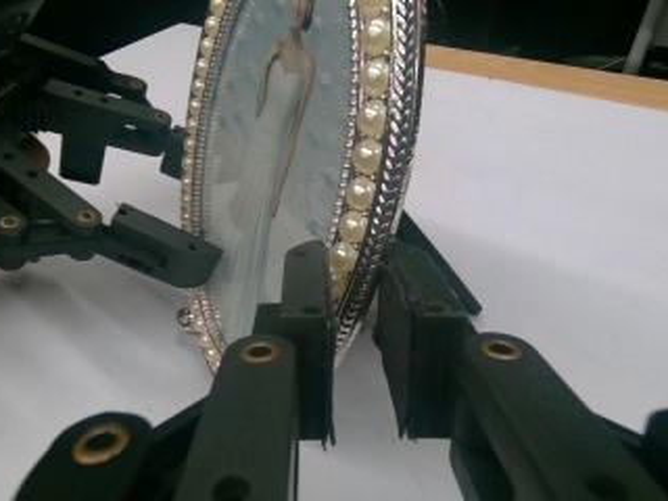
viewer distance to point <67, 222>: 15 cm
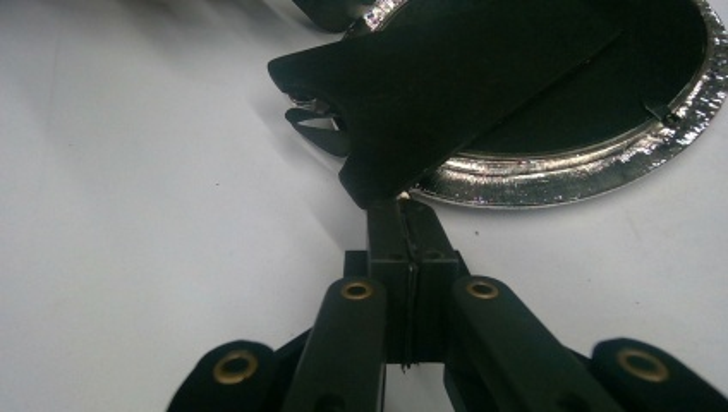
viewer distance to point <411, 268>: 7 cm
